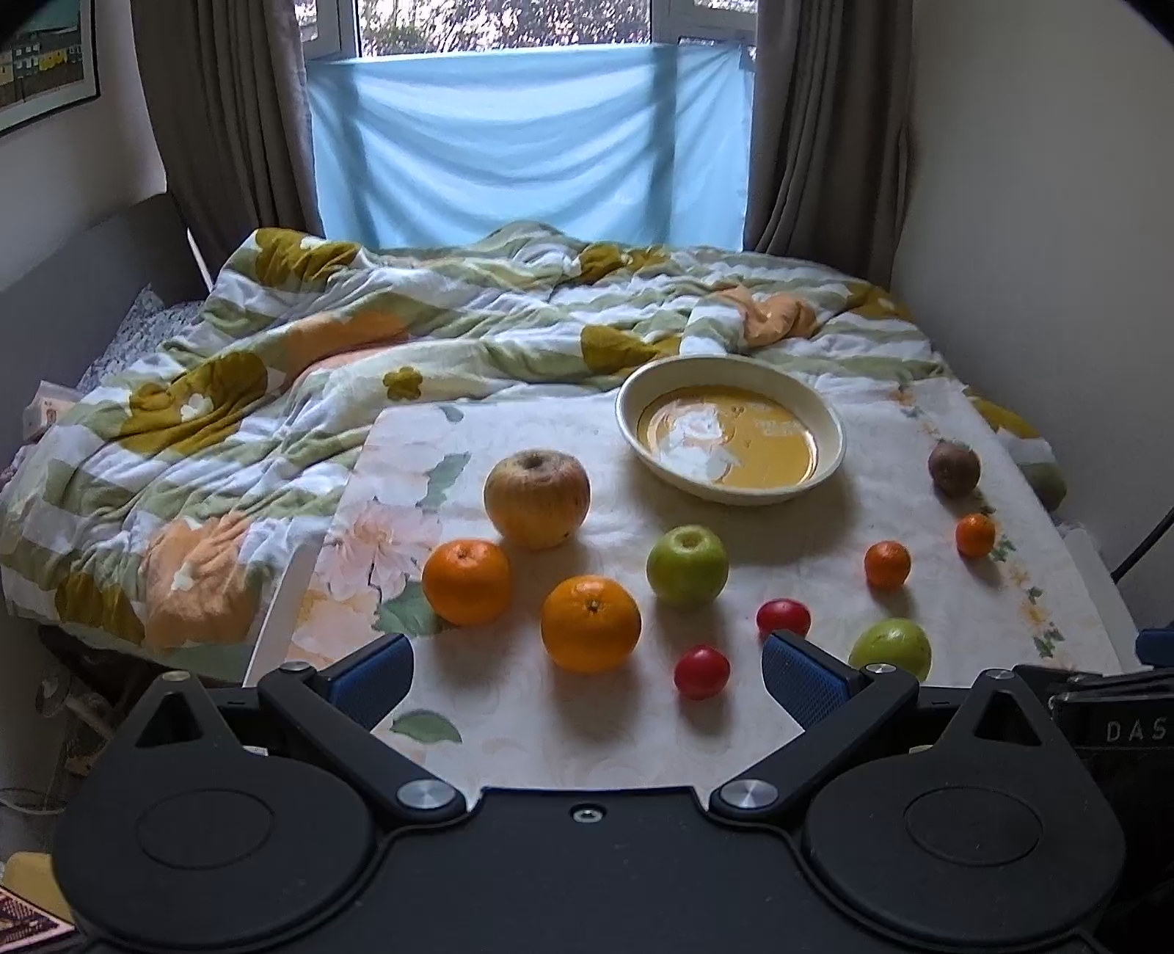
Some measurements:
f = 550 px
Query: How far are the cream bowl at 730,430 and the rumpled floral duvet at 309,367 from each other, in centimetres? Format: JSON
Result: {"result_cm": 78.6}
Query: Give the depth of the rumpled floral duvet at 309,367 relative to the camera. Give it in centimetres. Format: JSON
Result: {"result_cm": 89.1}
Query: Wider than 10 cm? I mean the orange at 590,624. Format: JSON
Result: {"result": false}
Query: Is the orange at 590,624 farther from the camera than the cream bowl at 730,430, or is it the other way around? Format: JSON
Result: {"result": "cream bowl"}
